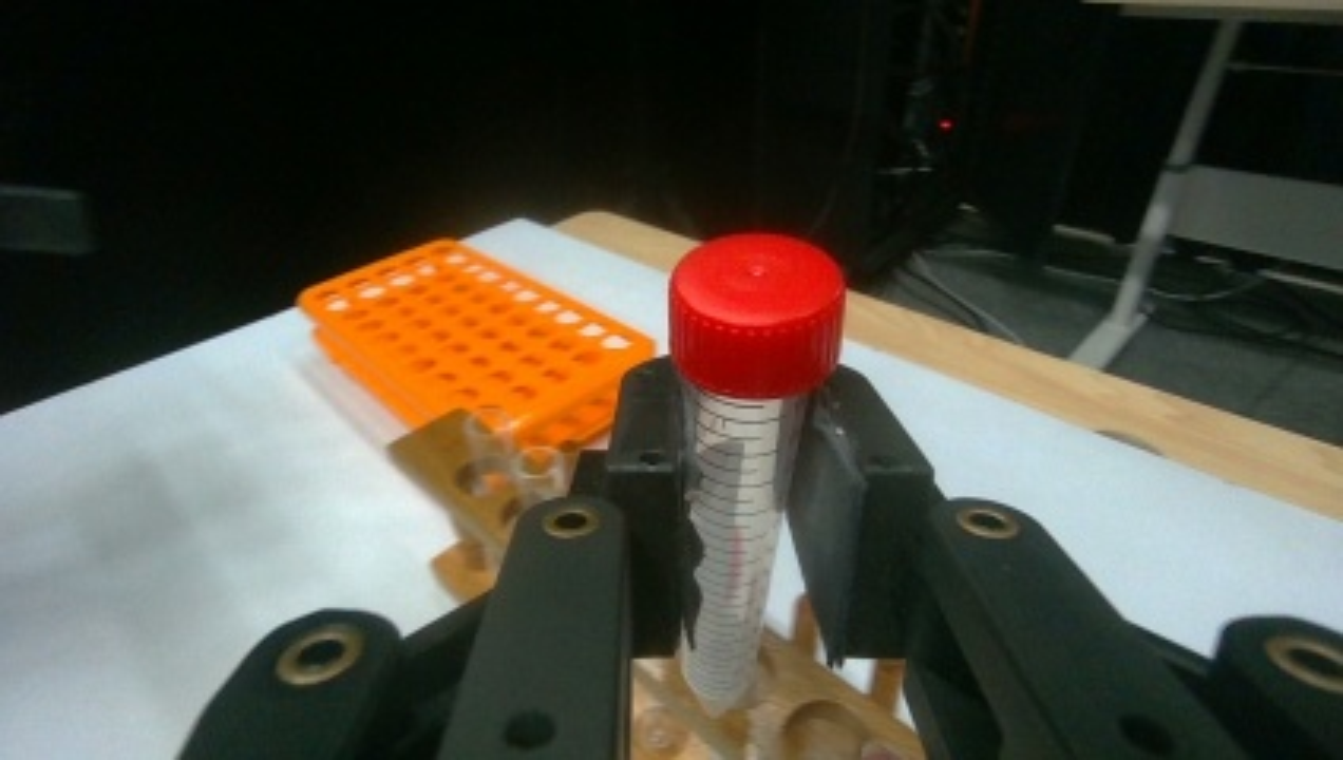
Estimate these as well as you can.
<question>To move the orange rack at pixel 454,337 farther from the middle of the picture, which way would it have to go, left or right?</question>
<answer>left</answer>
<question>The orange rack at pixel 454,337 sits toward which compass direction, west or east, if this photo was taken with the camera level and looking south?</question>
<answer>east</answer>
